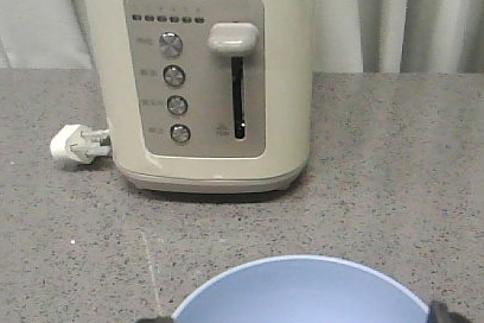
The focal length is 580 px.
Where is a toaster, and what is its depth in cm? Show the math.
Location: (203, 42)
Edge pixels: (99, 75), (311, 75)
Size in pixels = 311 - 99 = 212 px
Real size ≈ 14.1 cm
Depth = focal length * real size / size in pixels = 580 * 14.1 / 212 = 38.6 cm
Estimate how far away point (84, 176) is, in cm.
46.9
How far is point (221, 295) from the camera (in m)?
0.30
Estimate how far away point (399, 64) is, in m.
0.65
